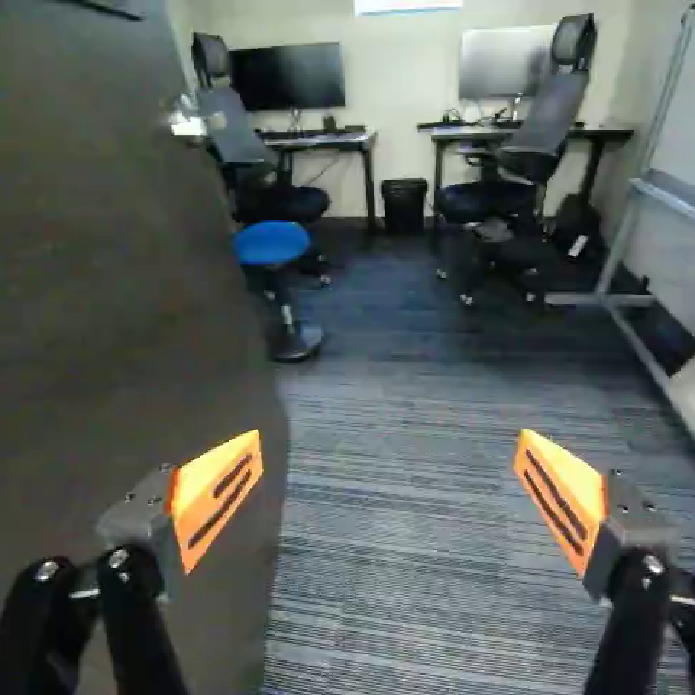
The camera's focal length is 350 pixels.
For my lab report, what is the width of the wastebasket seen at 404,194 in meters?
0.32
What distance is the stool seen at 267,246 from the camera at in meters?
1.36
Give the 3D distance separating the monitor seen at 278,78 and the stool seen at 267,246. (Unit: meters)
1.88
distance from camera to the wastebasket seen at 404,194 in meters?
2.73
